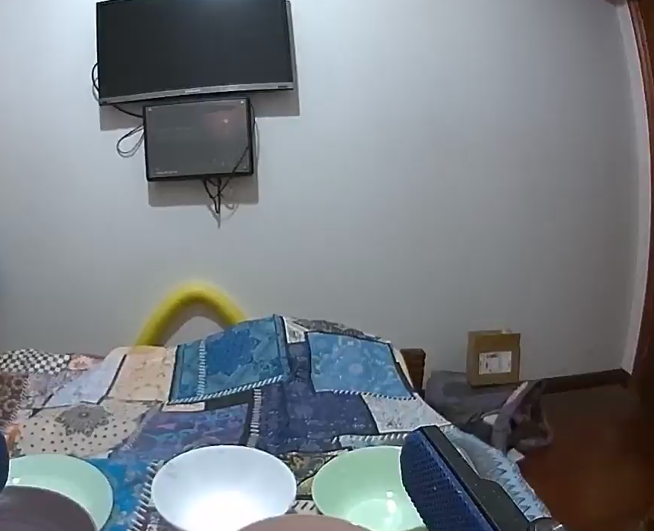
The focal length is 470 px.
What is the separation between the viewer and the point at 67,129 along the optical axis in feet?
5.26

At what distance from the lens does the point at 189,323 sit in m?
1.77

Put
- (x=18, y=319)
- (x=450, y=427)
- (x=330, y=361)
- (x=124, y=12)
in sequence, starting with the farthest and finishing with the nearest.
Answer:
(x=18, y=319) → (x=124, y=12) → (x=330, y=361) → (x=450, y=427)

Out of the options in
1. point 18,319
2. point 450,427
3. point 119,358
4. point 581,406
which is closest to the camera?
point 450,427

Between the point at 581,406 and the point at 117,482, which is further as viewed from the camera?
the point at 581,406

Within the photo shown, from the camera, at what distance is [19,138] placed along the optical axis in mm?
1576

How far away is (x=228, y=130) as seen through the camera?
63.86 inches

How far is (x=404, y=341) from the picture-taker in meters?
1.91

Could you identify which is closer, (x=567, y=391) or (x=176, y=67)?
(x=176, y=67)

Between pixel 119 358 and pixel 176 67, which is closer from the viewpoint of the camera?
pixel 119 358

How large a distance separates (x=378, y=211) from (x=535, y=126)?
2.730 ft

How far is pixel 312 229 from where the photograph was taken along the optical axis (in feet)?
5.88

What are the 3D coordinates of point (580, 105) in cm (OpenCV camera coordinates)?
(122.5, -73.5, 187.1)

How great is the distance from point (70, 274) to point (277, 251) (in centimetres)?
84.6

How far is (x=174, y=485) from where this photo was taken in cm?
44.0

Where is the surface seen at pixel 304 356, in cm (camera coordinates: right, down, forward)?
(-4.3, 18.2, 94.1)

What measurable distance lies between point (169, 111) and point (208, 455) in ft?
4.65

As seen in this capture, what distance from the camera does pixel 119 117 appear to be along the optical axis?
1.63 metres

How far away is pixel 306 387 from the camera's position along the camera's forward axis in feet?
2.80

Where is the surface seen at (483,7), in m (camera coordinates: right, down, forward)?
(0.750, -1.101, 1.753)

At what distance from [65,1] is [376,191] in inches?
59.24

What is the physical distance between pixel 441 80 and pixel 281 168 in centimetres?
76.3

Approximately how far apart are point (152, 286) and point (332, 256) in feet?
2.35
